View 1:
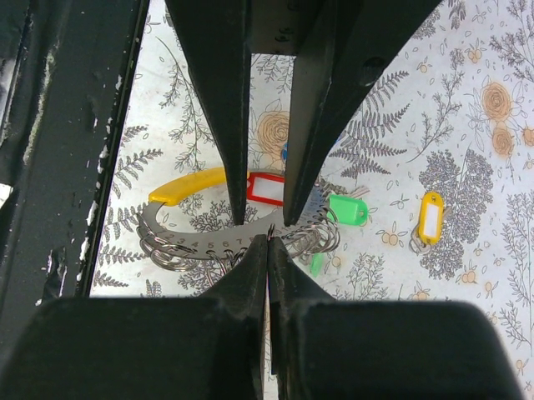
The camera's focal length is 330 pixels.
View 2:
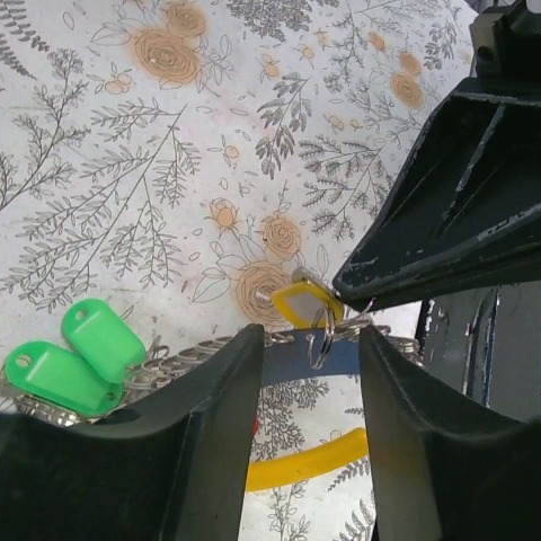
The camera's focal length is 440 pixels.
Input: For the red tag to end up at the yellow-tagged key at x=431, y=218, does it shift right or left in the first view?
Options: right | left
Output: right
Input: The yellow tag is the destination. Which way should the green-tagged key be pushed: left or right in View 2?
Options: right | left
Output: right
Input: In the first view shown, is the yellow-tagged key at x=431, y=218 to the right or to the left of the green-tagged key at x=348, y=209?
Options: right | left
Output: right
